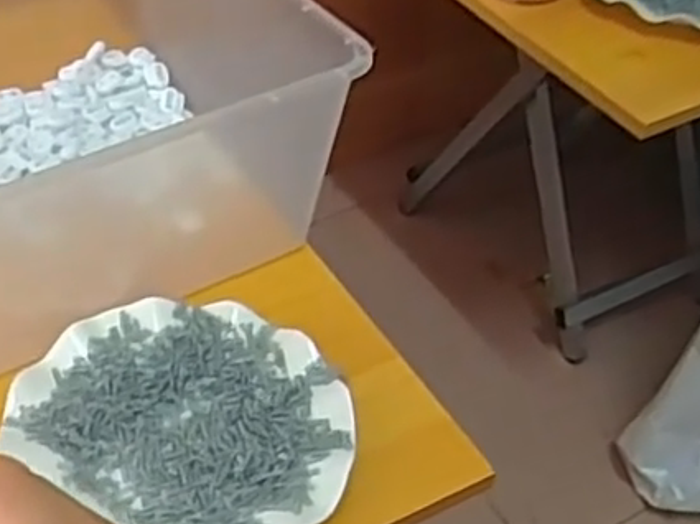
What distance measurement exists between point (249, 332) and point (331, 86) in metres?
0.146

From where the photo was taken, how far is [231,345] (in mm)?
568

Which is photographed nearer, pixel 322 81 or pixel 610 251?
pixel 322 81

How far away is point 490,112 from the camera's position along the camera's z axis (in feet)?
3.863

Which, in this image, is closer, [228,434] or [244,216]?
[228,434]

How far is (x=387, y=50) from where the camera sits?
1.277m

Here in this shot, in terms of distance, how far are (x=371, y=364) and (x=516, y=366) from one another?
2.081 feet

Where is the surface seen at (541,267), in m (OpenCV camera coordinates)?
(0.226, 0.009, 1.212)

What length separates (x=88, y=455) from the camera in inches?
20.25

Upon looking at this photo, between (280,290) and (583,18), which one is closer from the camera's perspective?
(280,290)

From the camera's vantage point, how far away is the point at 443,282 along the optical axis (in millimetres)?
1350

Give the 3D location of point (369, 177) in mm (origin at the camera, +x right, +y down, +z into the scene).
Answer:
(25, -114, 1388)

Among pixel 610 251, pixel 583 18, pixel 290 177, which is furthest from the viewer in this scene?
pixel 610 251

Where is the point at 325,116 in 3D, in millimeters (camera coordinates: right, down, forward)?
(-15, -82, 575)

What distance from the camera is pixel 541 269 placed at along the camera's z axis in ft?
3.984

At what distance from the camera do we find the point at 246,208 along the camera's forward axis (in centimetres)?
68.2

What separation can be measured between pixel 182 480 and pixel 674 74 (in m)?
0.520

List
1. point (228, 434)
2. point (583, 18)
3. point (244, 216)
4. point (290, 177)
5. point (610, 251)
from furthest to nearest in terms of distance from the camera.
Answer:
1. point (610, 251)
2. point (583, 18)
3. point (244, 216)
4. point (290, 177)
5. point (228, 434)

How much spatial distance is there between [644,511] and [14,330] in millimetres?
774

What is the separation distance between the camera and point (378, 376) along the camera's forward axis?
58.4 centimetres

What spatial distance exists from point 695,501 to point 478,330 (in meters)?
0.338

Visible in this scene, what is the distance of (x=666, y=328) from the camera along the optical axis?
1232mm

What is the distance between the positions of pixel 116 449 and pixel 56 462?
32mm
